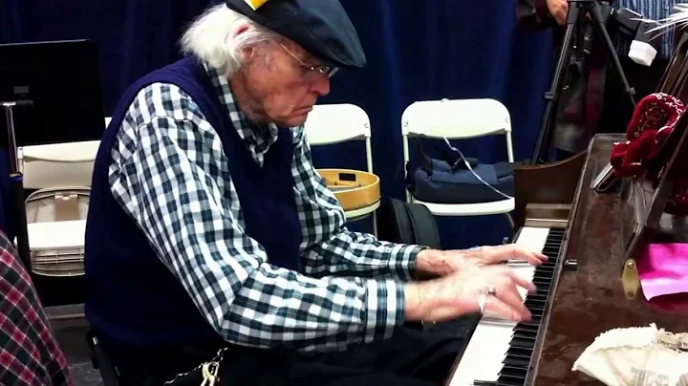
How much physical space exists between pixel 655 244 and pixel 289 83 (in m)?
0.57

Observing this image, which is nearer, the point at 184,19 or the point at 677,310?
the point at 677,310

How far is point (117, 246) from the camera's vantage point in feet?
4.01

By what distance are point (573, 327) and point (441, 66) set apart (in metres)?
2.56

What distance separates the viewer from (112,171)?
1.19m

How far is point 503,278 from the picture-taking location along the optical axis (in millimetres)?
1051

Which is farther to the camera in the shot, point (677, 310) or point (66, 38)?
point (66, 38)

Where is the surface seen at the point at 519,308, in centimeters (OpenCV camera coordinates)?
(22, 15, 103)

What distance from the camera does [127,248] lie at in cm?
122

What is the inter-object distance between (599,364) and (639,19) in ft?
6.21

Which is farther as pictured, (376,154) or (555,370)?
(376,154)

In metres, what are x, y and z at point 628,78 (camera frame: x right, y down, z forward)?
(0.94, -0.38, 2.64)

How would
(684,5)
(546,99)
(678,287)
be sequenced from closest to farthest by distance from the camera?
(678,287)
(684,5)
(546,99)

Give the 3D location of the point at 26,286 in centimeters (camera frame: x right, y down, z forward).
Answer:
(-38, 11, 95)

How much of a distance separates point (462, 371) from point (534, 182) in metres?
0.69

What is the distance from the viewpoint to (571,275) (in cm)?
102

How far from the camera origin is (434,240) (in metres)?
2.29

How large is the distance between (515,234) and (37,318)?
95 cm

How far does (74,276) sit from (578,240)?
6.63 feet

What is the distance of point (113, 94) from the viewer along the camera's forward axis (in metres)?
3.22

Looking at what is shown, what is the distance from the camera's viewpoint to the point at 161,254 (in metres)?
1.12

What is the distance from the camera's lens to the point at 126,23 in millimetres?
3162

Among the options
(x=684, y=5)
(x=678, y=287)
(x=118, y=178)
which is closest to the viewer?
(x=678, y=287)
